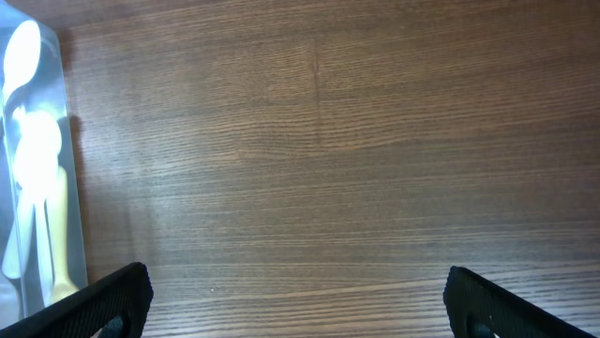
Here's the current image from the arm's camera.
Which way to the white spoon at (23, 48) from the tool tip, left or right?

left

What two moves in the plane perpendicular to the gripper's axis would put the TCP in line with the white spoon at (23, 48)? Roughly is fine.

left: 0.25 m; up: 0.06 m

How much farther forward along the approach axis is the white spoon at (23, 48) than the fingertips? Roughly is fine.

0.22 m

